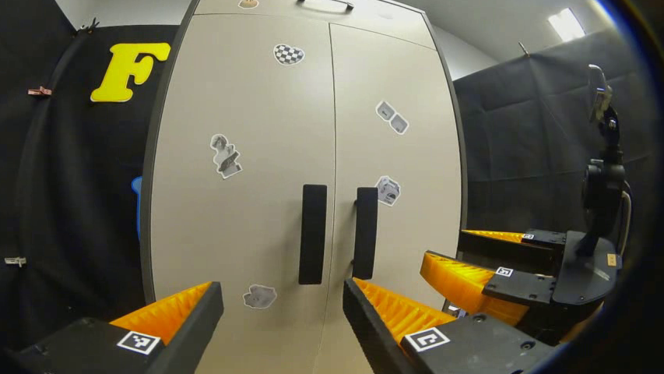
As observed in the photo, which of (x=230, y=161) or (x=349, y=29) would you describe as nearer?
(x=230, y=161)

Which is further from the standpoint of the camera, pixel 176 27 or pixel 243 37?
pixel 176 27

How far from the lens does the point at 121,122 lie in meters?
0.570

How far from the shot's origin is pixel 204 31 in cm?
29.9

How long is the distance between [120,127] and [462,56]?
7.751 ft

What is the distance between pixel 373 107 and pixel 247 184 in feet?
0.761

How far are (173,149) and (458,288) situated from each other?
34.0cm

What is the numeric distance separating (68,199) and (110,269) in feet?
1.005

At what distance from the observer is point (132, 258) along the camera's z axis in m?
0.588

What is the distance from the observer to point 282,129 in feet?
1.059

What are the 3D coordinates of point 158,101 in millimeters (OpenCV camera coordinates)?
(-240, -136, 269)

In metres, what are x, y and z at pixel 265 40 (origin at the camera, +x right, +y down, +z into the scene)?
(-0.097, -0.271, 0.332)

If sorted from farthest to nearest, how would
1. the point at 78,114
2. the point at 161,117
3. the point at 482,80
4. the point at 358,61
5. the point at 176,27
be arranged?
1. the point at 482,80
2. the point at 176,27
3. the point at 78,114
4. the point at 358,61
5. the point at 161,117

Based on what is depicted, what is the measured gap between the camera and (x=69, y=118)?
0.458 m

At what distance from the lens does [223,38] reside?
30.9 centimetres

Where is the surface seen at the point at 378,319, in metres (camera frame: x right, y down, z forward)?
(0.025, 0.070, 0.102)

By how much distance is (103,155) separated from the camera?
0.543 meters

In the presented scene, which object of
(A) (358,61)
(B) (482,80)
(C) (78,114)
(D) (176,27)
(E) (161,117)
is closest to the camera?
(E) (161,117)

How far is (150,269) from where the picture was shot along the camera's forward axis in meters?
0.246

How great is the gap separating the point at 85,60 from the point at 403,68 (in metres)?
1.082

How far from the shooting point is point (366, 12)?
0.416 meters

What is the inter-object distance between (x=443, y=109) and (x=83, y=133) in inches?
40.49

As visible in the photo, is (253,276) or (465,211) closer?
(253,276)
